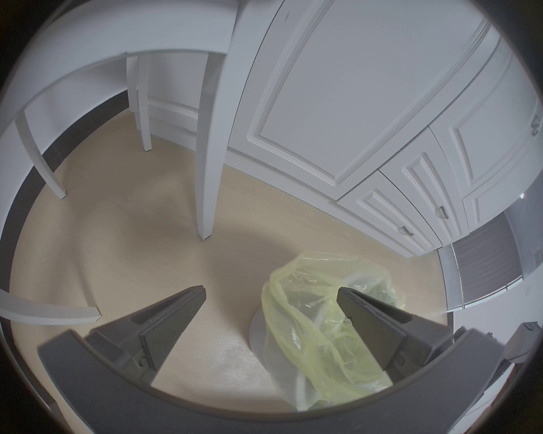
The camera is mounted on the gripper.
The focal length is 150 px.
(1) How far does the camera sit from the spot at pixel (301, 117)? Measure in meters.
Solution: 0.294 m
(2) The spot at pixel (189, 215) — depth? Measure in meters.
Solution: 0.349 m
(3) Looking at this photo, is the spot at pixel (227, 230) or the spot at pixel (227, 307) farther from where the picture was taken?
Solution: The spot at pixel (227, 230)
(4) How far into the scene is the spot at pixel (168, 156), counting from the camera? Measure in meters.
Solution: 0.393 m
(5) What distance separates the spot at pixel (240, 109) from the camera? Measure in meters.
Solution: 0.301 m
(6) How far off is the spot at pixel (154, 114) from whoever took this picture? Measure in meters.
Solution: 0.319 m
